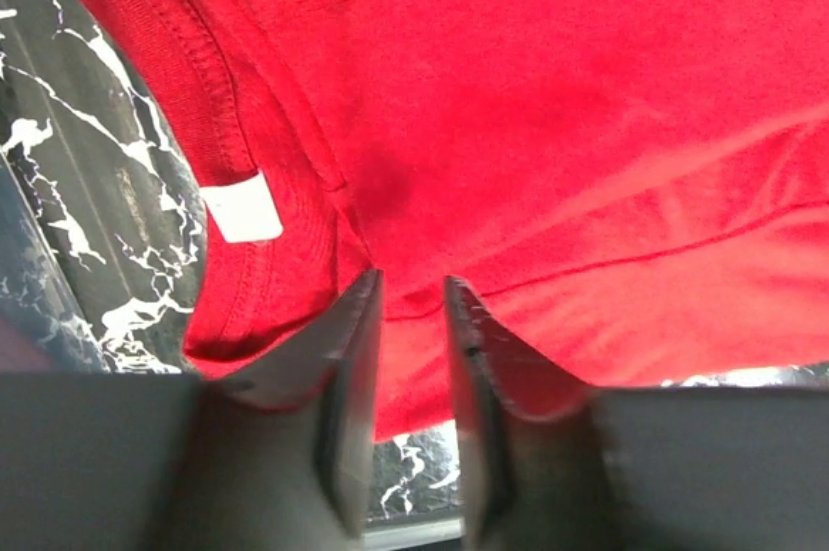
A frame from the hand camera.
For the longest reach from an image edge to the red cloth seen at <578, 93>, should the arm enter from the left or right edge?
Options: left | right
left

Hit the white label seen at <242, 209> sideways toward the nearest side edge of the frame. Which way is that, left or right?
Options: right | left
left

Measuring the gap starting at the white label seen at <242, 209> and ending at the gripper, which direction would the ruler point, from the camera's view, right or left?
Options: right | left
right

